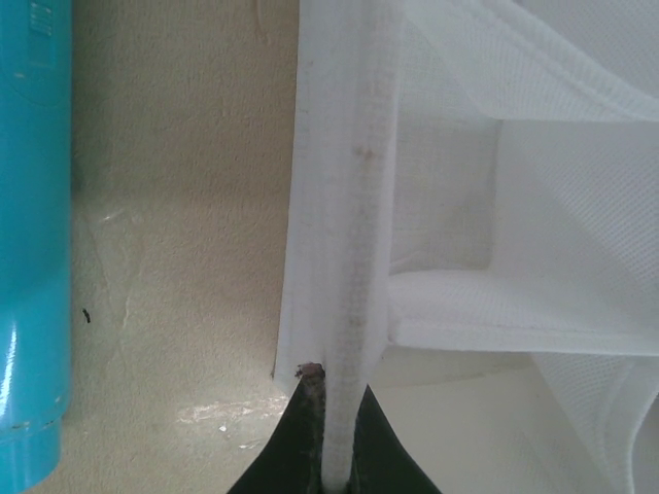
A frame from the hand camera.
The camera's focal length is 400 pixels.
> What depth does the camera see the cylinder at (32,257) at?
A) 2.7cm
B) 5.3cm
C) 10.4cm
C)
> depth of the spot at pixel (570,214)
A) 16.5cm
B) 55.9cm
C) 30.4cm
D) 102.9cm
A)
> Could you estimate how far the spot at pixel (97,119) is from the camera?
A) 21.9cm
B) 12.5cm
B)
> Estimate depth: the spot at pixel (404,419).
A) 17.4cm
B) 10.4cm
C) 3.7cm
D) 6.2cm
A)
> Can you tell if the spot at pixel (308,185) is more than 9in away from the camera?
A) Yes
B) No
B)
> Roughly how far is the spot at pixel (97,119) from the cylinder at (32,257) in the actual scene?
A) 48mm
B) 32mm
A)
